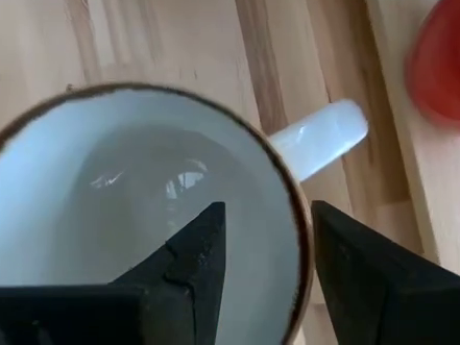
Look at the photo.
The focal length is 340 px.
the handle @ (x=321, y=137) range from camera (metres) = 0.10
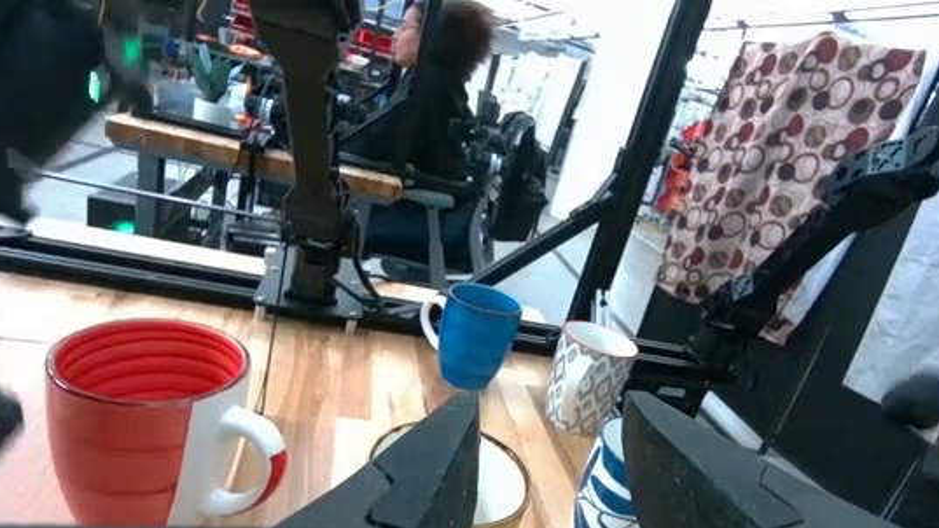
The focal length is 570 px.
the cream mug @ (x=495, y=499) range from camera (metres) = 0.31
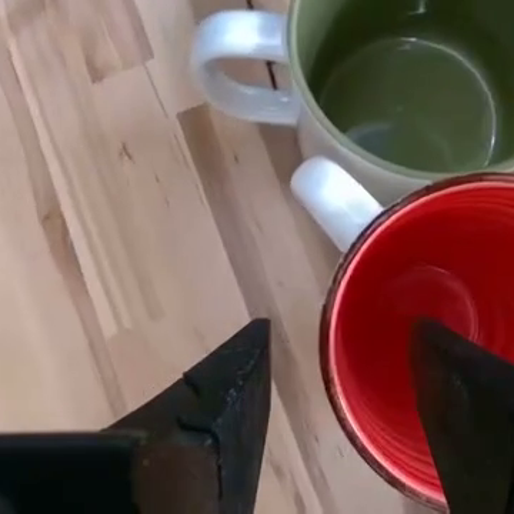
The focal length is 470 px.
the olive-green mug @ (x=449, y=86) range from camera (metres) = 0.22
